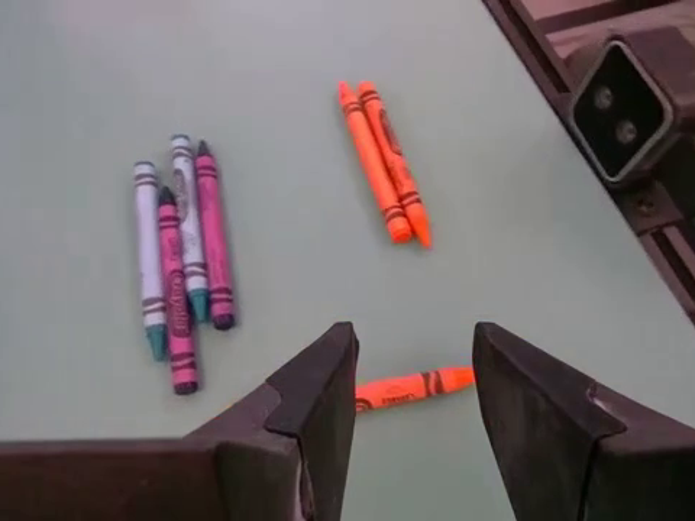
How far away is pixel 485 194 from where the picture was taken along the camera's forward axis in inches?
8.40

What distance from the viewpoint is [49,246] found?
210 mm

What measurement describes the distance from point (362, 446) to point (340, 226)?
0.093m

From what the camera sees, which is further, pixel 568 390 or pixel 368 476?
pixel 368 476

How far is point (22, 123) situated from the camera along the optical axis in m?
0.239

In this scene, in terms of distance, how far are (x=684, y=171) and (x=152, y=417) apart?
0.735ft

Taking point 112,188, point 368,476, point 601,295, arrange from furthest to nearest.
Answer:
1. point 112,188
2. point 601,295
3. point 368,476

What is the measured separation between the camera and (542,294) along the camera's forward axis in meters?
0.190

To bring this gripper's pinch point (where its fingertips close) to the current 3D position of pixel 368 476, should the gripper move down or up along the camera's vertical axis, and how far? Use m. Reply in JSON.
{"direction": "down", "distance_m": 0.055}

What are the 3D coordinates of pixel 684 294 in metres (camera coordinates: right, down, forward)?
(0.140, 0.014, 0.186)

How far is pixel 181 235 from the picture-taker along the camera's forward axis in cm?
20.0

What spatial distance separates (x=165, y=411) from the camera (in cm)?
17.5

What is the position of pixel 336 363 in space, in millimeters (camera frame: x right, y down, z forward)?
(-2, 18, 82)

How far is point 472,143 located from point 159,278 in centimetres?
15.3

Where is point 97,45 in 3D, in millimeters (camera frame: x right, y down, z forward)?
(-135, -117, 261)

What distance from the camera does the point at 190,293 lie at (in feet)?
0.617

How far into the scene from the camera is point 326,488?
0.240 ft

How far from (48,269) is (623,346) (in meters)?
0.239

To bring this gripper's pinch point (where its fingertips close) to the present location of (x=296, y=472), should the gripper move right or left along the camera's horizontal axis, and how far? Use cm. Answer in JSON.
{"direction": "left", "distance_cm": 2.2}

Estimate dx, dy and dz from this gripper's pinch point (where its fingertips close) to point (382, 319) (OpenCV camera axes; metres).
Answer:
(-0.001, 0.003, 0.080)

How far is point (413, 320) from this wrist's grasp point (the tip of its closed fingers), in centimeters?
8.0

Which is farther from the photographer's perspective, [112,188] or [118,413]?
[112,188]

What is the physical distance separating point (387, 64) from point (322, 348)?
198 millimetres

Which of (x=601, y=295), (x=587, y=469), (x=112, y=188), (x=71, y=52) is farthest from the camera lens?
(x=71, y=52)

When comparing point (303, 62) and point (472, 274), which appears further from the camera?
point (303, 62)

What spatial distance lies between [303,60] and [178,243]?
122 millimetres

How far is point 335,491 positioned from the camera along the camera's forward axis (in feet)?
0.267
